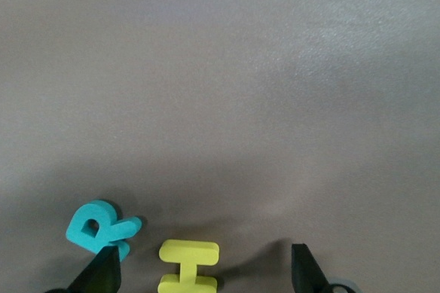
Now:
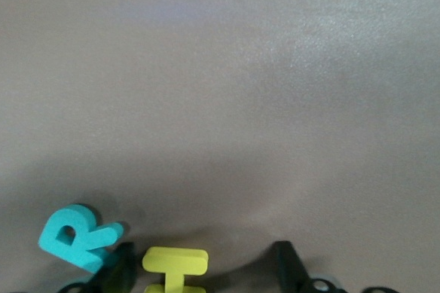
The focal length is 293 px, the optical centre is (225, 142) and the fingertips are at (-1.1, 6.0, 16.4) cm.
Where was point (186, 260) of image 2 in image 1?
[199, 252]
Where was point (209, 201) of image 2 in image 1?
[221, 197]
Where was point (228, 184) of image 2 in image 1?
[238, 182]
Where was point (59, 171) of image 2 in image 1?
[84, 170]
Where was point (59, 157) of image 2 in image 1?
[84, 157]
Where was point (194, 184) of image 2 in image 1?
[206, 182]
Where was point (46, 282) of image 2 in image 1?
[71, 271]
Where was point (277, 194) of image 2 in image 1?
[283, 191]
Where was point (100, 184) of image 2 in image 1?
[121, 181]
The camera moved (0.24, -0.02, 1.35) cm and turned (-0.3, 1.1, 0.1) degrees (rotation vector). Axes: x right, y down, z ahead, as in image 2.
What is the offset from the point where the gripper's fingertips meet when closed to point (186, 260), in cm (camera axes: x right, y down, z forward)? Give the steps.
In image 1: (199, 252)
Lens distortion: small
Corrected for the turn = (199, 252) rotated by (0.3, -1.1, -0.1) degrees = (194, 251)
Shift in y = 251 - 260 = -9 px, too small to triangulate
Estimated depth ≈ 14.1 cm
Right of the camera = (x - centre x) × depth / focal length = (186 - 225) × 14.1 / 293 = -1.9 cm
Down from the camera = (y - centre y) × depth / focal length = (260 - 142) × 14.1 / 293 = 5.7 cm
Offset = (right, down, depth) - fingertips = (-1.9, 5.7, 14.1) - (-1.1, 6.0, 16.4) = (-0.8, -0.3, -2.3) cm
Is that point where the fingertips would close? yes
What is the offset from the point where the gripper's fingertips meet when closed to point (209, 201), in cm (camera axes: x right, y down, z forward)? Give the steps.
In image 1: (221, 197)
Lens distortion: small
Corrected for the turn = (221, 197) rotated by (0.3, -1.1, -0.1) degrees = (215, 195)
Shift in x = 215 - 209 = 6 px, too small to triangulate
Estimated depth ≈ 14.6 cm
Right of the camera = (x - centre x) × depth / focal length = (209 - 225) × 14.6 / 293 = -0.8 cm
Down from the camera = (y - centre y) × depth / focal length = (201 - 142) × 14.6 / 293 = 2.9 cm
Offset = (right, down, depth) - fingertips = (-0.8, 2.9, 14.6) - (-1.1, 6.0, 16.4) = (0.3, -3.1, -1.8) cm
Is that point where the fingertips would close? no
